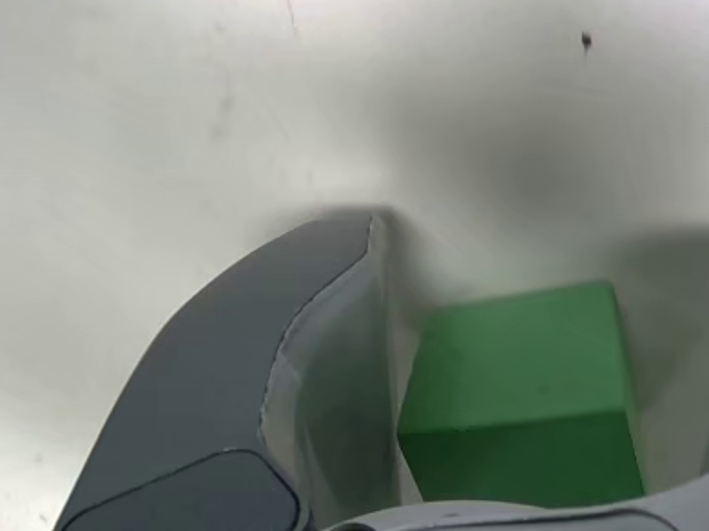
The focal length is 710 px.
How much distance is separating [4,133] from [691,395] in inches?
6.44

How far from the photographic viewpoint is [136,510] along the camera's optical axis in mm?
70

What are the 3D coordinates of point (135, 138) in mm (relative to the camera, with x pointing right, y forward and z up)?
(-47, 153, 27)

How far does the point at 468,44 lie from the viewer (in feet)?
0.416

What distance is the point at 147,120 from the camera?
5.90 inches

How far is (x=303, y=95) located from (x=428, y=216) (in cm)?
3.5

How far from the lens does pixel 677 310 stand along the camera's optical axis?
5.66 inches

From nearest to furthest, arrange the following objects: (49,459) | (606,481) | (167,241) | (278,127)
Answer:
(606,481)
(278,127)
(167,241)
(49,459)

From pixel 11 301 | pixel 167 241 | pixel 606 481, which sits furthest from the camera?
pixel 11 301

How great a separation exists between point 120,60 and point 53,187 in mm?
38

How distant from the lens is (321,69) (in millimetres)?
136

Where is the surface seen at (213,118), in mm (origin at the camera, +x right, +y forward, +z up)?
(-29, 146, 30)

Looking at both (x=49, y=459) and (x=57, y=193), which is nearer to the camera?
(x=57, y=193)

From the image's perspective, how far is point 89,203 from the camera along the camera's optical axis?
0.165 m

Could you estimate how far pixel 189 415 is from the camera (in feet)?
0.263

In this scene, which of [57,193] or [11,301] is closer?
[57,193]

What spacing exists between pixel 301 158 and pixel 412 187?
23 millimetres

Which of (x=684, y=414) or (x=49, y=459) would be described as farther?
(x=49, y=459)

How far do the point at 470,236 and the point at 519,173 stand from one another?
17 millimetres

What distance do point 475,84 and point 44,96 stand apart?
91mm

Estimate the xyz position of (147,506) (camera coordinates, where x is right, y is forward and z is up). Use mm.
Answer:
(-21, 71, -24)

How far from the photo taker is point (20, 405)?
209mm

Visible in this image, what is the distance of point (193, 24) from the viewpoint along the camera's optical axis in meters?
0.137
